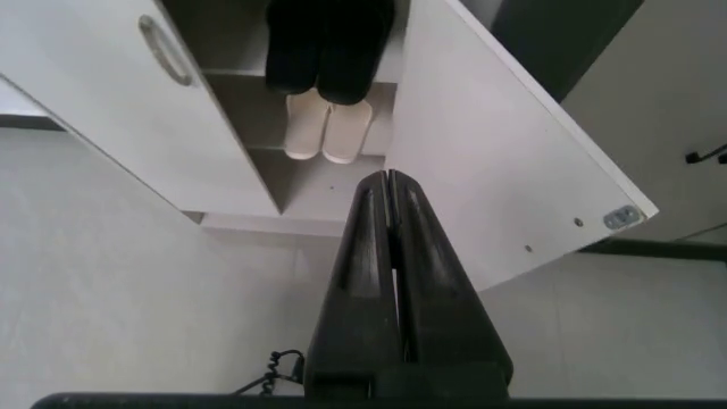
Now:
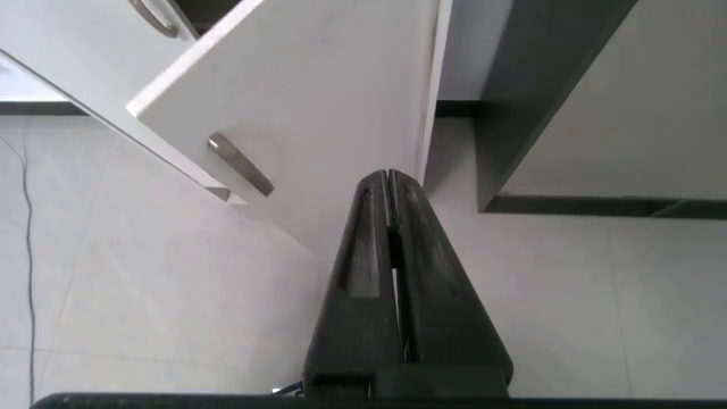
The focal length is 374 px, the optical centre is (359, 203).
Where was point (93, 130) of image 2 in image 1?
[62, 146]
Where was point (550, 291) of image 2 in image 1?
[501, 315]
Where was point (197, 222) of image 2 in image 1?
[167, 243]
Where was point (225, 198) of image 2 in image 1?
[198, 221]
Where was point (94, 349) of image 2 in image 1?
[45, 374]
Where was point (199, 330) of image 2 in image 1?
[163, 352]
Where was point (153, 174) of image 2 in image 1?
[124, 194]
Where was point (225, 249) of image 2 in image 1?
[195, 271]
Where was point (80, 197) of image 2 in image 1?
[40, 214]
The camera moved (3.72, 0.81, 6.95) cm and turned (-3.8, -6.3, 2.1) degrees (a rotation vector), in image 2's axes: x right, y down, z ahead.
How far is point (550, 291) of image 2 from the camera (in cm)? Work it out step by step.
In image 1: (501, 315)
Lens distortion: small
With the camera's turn undone = (501, 315) rotated by (3.8, 6.3, -2.1) degrees = (551, 287)
Parallax in y = 287 - 291 = -4 px, too small to triangulate
Depth ~ 92.9 cm
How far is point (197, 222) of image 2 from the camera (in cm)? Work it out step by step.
In image 1: (167, 243)
Lens distortion: small
With the camera's turn undone = (167, 243) rotated by (3.8, 6.3, -2.1) degrees = (218, 223)
Parallax in x = 218 - 197 = 21 px
Pixels from centre = 218 - 359 = -141 px
Depth = (focal length * move right - pixels from centre * move ahead) / parallax = (374 * 3.72 - (-141) * 6.95) / 21 = (1391.28 - (-979.95)) / 21 = 2371.23 / 21 = 112.9 cm
